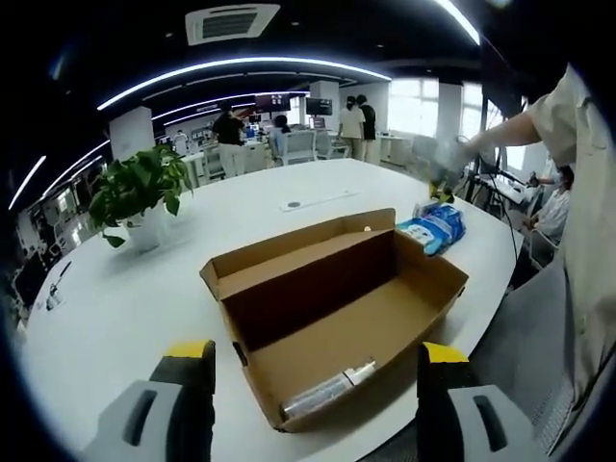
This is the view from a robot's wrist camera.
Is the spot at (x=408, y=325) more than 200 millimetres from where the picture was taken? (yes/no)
Yes
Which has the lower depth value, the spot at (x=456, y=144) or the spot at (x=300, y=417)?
The spot at (x=300, y=417)
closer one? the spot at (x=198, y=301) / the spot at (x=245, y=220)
The spot at (x=198, y=301)
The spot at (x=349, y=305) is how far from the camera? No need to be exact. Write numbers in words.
Three hundred nine millimetres
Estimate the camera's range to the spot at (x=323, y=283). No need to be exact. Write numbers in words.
Two hundred eighty-nine millimetres
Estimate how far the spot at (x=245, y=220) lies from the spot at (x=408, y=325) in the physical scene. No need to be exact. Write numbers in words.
Four hundred ninety-two millimetres
